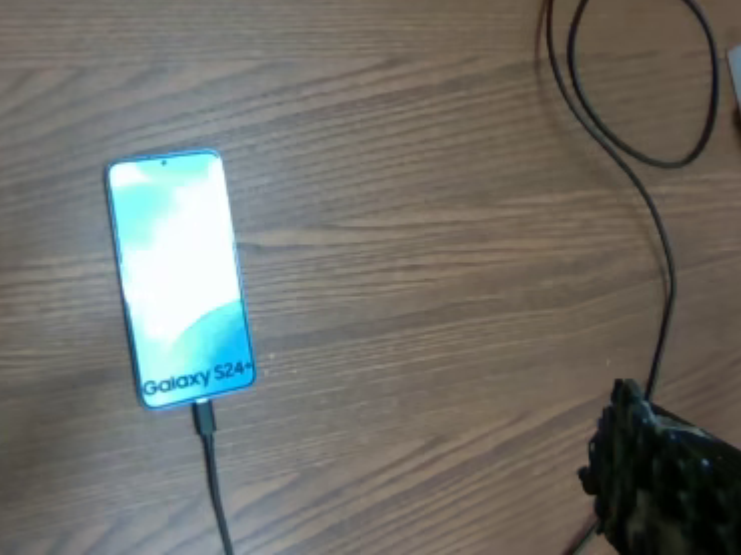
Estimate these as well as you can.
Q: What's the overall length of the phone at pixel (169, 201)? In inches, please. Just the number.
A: 6
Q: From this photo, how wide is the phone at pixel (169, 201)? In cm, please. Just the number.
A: 8
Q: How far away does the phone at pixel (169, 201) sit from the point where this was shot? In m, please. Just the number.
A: 0.42
